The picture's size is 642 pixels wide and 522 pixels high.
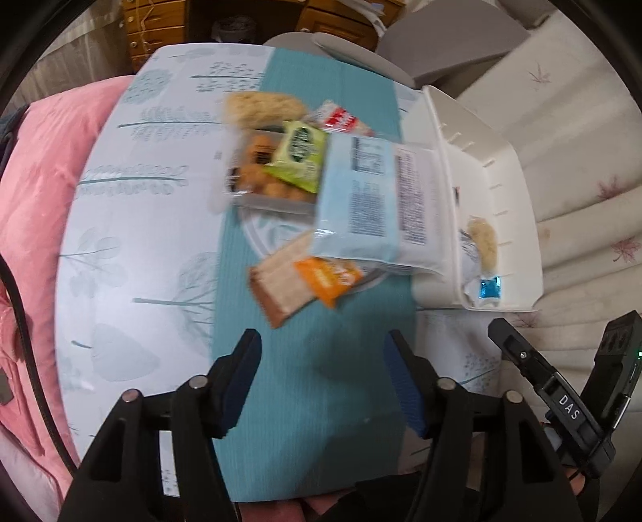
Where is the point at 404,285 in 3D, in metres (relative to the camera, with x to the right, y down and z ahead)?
(0.101, 0.015, 0.287)

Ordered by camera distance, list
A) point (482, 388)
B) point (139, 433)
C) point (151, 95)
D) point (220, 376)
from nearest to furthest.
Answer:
point (139, 433) → point (220, 376) → point (151, 95) → point (482, 388)

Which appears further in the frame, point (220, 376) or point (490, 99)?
point (490, 99)

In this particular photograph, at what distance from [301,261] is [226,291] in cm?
7.6

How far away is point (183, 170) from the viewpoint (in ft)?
0.717

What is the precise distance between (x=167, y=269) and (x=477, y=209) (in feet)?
1.512

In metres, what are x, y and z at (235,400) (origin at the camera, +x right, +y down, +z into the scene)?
(-0.029, 0.044, 0.073)

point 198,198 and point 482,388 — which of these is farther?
point 482,388

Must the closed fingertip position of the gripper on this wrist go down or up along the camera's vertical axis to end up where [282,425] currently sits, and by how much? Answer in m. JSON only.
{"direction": "down", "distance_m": 0.118}

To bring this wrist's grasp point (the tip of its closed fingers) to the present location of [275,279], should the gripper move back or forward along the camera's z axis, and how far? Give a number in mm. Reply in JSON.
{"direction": "forward", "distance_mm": 93}

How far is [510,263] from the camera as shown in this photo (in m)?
0.341

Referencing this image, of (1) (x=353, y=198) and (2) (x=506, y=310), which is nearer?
(1) (x=353, y=198)

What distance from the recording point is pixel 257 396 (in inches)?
8.30

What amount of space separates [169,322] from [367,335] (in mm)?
202

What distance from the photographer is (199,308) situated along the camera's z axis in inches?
8.15

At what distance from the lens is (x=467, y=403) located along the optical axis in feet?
0.194

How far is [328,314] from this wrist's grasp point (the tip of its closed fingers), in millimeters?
118

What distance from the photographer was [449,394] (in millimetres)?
65

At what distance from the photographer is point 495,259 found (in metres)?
0.313

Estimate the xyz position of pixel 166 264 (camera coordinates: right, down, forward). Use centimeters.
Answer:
(-14.6, -0.8, 20.1)

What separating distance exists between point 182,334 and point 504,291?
18.69 inches

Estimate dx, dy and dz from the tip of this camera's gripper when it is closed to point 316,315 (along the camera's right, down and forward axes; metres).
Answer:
(-0.004, 0.008, 0.114)

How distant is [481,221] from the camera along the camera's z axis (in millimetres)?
328

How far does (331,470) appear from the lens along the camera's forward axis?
8.61 inches

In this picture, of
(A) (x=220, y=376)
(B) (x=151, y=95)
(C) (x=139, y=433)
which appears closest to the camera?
(C) (x=139, y=433)

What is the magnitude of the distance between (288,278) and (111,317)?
7.28 inches

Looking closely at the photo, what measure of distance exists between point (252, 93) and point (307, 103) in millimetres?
92
